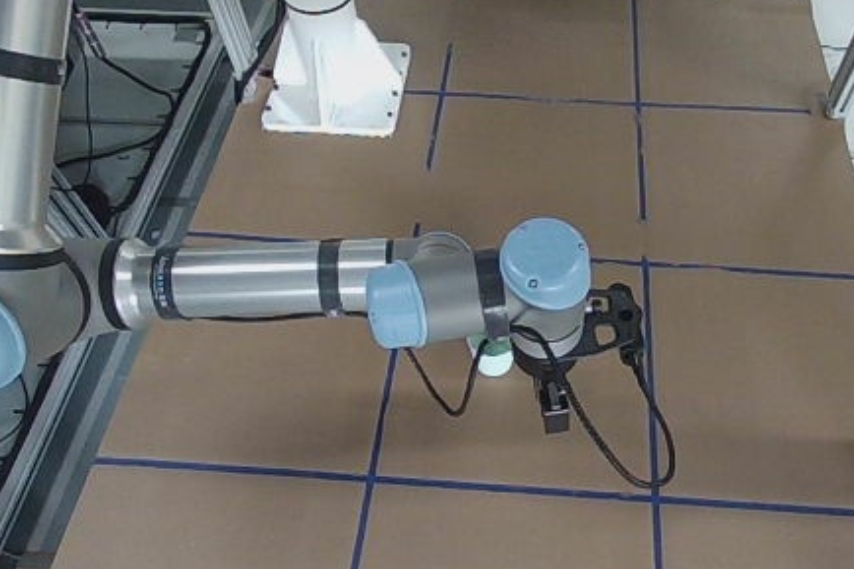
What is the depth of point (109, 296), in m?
0.706
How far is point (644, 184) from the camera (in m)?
1.347
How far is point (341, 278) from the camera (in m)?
0.729
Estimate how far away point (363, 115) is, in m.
1.428
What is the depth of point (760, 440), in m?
1.059
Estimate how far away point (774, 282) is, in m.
1.218
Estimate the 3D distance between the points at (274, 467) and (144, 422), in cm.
21.4
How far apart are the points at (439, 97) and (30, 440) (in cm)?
134.7
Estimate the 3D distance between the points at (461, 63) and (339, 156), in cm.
34.7
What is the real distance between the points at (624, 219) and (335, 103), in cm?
60.7
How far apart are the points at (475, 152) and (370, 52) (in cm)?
27.9
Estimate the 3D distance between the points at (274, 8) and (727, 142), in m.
0.887
